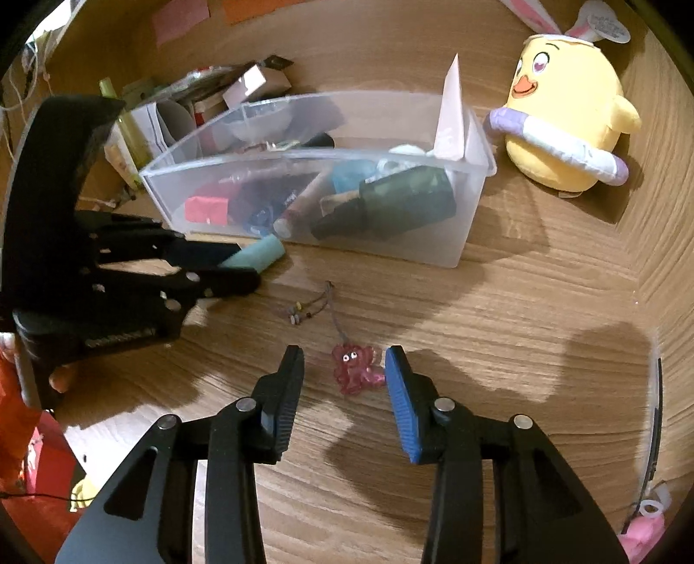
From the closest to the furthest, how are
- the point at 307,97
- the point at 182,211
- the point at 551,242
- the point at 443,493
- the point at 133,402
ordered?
1. the point at 443,493
2. the point at 133,402
3. the point at 551,242
4. the point at 182,211
5. the point at 307,97

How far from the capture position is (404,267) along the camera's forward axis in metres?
0.168

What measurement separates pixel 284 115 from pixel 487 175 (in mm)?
247

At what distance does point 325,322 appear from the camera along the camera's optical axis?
150mm

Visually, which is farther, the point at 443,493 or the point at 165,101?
the point at 165,101

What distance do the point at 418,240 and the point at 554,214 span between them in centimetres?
16.2

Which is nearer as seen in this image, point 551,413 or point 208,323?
point 551,413

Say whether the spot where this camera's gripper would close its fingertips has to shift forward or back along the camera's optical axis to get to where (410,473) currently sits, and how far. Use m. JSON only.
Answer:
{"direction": "back", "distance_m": 0.034}

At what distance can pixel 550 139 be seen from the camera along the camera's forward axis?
135 millimetres

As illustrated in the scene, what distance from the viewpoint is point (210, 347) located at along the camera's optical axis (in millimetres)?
148

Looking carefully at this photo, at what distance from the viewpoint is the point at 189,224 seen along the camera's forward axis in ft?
0.699

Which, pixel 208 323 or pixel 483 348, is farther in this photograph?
pixel 208 323

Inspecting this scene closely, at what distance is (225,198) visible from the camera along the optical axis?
0.171m

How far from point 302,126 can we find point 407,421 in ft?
0.980

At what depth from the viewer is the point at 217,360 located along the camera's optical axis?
14.2 cm

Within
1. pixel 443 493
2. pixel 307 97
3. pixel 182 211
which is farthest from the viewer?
pixel 307 97

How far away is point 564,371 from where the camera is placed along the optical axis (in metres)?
0.107

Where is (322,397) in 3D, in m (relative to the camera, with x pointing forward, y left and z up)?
(0.124, 0.010, -0.053)

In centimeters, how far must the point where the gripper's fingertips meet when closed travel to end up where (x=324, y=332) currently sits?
2.4

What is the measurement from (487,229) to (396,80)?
257 mm

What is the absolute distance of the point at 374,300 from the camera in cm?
15.5

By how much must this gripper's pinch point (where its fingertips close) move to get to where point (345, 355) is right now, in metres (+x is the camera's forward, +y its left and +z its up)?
(0.004, 0.000, 0.003)

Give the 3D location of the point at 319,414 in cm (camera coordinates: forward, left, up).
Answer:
(11.8, 1.1, -6.0)

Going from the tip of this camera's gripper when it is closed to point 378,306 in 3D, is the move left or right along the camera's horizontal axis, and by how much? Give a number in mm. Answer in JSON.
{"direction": "right", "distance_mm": 20}

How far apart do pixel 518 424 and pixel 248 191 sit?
0.184 m

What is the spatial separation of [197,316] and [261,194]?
9.3 centimetres

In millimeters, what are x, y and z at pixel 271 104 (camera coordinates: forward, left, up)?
(244, 79, 208)
